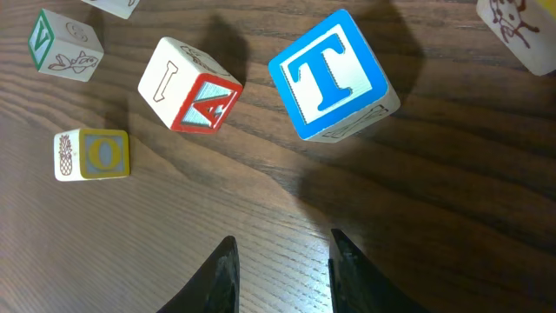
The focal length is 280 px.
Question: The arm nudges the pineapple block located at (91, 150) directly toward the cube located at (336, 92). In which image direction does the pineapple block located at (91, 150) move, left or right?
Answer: right

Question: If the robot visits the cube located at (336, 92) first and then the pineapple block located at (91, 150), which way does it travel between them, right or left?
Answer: left

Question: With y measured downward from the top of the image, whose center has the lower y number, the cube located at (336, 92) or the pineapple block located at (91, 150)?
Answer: the cube

